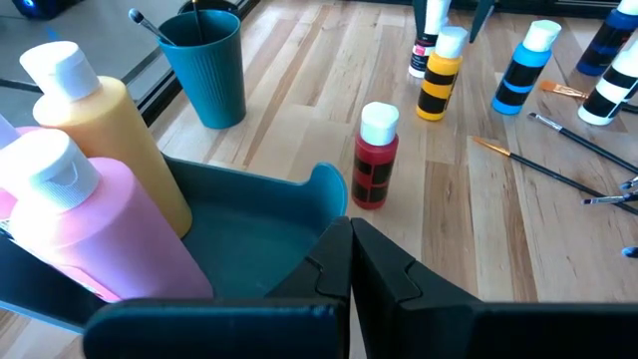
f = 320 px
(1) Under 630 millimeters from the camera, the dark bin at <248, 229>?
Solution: yes
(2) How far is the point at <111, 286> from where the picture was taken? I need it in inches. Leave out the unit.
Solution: 6.1
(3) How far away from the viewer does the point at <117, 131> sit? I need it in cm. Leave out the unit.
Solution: 18.7
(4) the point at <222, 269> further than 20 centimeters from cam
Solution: yes
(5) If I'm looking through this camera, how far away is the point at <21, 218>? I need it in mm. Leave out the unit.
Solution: 130
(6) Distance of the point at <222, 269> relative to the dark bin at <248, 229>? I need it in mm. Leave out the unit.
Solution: 40
